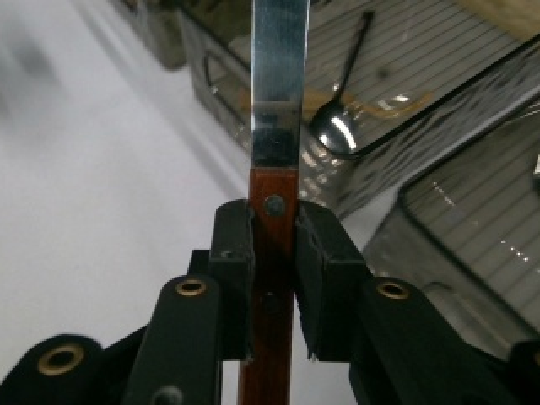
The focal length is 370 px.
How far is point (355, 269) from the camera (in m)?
0.068
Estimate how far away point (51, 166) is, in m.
0.258
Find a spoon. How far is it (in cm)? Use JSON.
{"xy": [333, 125], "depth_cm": 25.1}
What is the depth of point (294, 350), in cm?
18.9
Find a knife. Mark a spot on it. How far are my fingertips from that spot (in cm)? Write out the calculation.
Where the fingertips would meet: pixel (263, 223), depth ≈ 11.2 cm
Knife: pixel (270, 367), depth ≈ 9.0 cm
Forward = object depth - fingertip depth = 9.0 - 11.2 = -2.2 cm
Right of the fingertips ≈ 0.0 cm
Down from the fingertips ≈ 3.4 cm
Total distance = √(forward² + right² + down²) = √((-2.2)² + 0.0² + 3.4²) = 4.0 cm
